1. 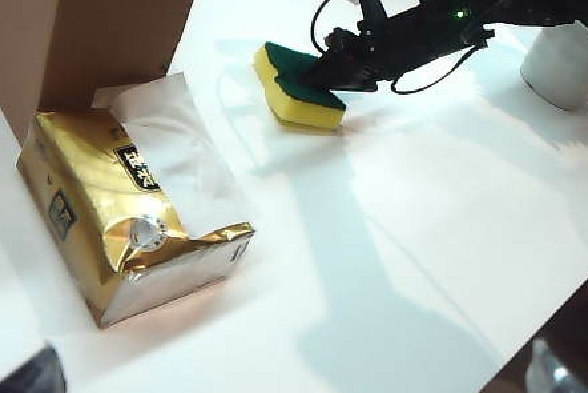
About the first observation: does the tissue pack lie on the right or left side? left
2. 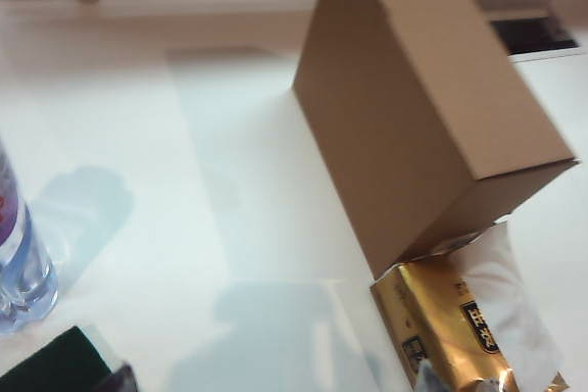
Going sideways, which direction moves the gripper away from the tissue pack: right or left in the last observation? left
